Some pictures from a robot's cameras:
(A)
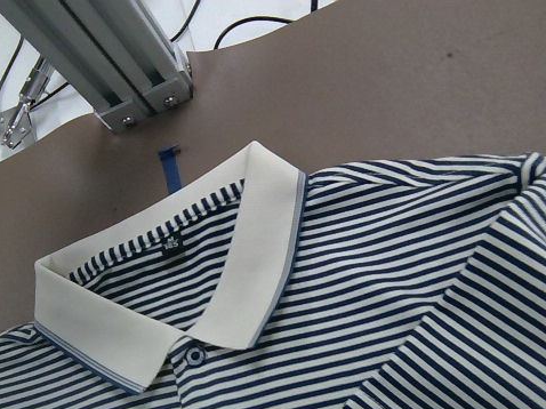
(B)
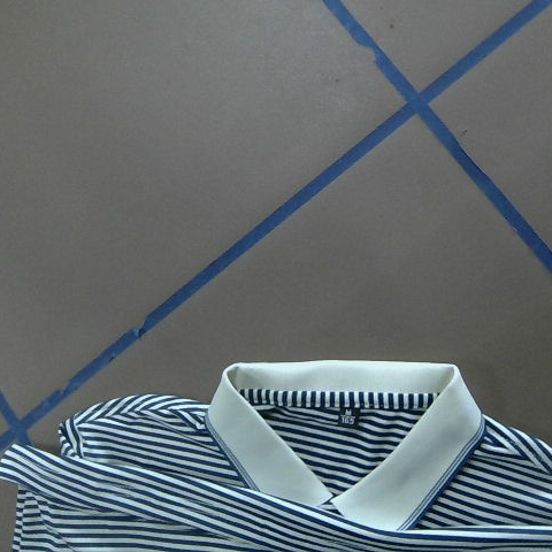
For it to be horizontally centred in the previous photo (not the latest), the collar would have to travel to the right.
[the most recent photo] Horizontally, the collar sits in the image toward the right.
